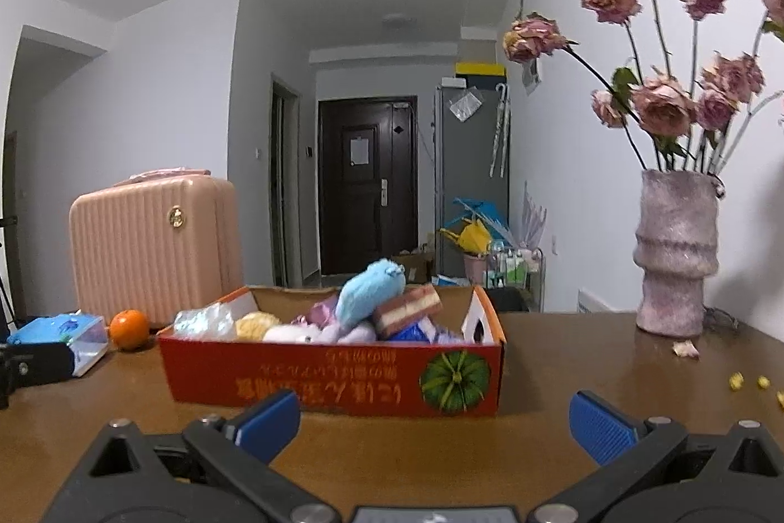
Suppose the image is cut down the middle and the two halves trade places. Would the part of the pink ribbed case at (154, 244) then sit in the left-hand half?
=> No.
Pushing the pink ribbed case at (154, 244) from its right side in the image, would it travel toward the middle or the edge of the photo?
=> The edge.
